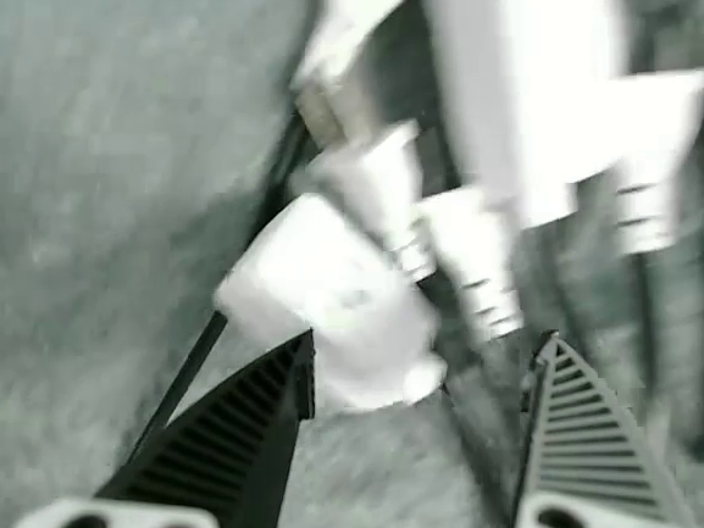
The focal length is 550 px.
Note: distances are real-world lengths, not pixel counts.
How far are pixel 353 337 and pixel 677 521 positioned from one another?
70mm

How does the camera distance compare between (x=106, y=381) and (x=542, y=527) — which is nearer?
(x=542, y=527)

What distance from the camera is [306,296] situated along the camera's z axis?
121 mm

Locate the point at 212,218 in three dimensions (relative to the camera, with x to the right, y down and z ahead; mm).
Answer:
(-36, -12, 143)

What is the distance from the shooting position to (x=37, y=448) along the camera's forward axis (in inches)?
6.68

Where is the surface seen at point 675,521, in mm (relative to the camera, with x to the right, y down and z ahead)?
(43, 34, 74)

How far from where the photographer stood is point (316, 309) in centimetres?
12.2

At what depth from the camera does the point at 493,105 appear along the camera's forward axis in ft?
0.363

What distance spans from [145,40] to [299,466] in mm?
123

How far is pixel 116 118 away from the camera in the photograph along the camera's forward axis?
136mm

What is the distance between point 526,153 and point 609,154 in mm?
19

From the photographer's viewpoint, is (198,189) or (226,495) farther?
(198,189)

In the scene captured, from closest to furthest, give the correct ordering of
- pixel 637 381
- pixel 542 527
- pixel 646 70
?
pixel 542 527 → pixel 646 70 → pixel 637 381

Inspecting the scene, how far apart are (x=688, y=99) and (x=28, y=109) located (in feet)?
0.496

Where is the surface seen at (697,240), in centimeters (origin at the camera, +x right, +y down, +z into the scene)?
(8.5, -0.6, 13.8)

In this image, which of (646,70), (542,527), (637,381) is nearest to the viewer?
(542,527)

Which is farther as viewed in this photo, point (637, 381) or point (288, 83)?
point (637, 381)

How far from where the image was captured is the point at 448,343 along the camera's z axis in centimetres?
15.0

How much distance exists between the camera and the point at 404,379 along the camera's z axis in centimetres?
13.4

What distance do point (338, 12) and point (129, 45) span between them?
0.166 ft

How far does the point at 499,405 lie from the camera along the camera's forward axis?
156 millimetres

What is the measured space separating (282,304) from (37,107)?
80mm

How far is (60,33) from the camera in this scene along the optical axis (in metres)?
0.130
